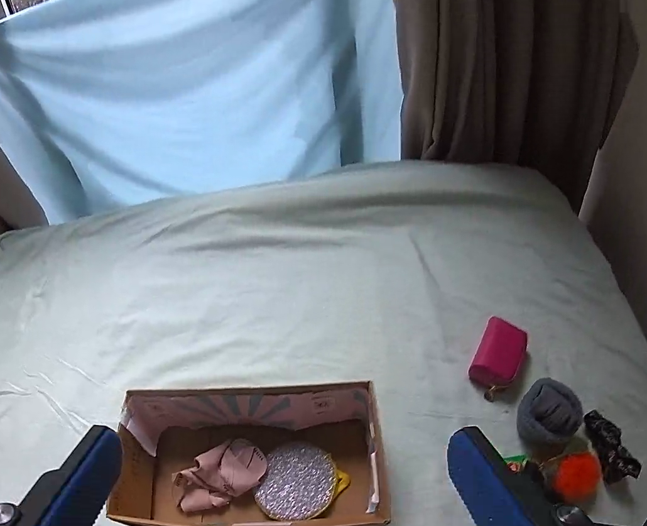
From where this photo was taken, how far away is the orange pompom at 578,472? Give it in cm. 31.8
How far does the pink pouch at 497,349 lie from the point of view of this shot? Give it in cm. 45.7
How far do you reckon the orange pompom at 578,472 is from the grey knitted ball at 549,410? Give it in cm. 8.4
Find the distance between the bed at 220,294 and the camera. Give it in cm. 61.8
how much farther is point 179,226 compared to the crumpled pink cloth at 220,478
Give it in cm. 35.3
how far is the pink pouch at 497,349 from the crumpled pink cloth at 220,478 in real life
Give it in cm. 38.0
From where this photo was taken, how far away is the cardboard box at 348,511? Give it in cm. 36.6
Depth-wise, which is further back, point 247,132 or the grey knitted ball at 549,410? point 247,132
